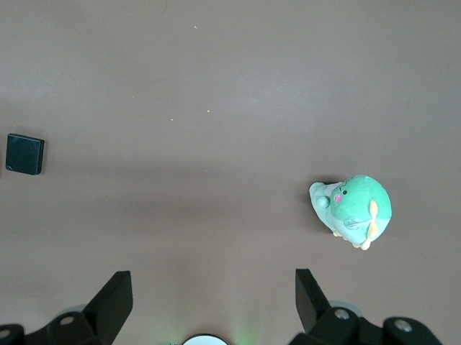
<question>Check the distance from my fingertips to the plush toy. Use cm. Format: JSON</question>
<answer>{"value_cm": 38.5}</answer>
